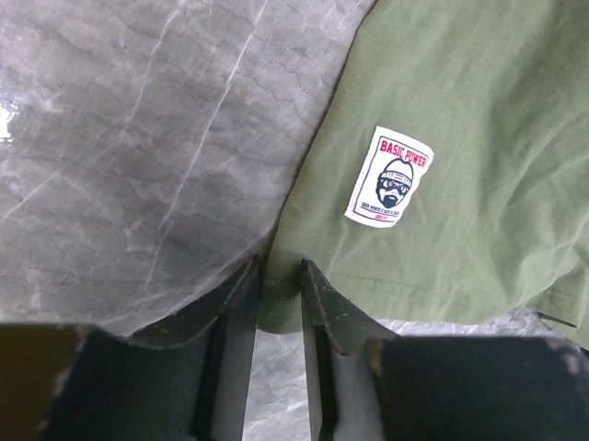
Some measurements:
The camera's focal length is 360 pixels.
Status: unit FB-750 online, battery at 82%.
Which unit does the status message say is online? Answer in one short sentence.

The unit online is FB-750.

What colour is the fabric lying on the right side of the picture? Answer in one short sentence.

The fabric is olive green.

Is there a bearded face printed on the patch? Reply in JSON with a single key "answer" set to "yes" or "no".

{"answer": "yes"}

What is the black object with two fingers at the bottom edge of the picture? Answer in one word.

Gripper

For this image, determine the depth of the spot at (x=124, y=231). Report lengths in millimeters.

120

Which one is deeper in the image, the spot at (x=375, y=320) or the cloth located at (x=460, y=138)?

cloth located at (x=460, y=138)

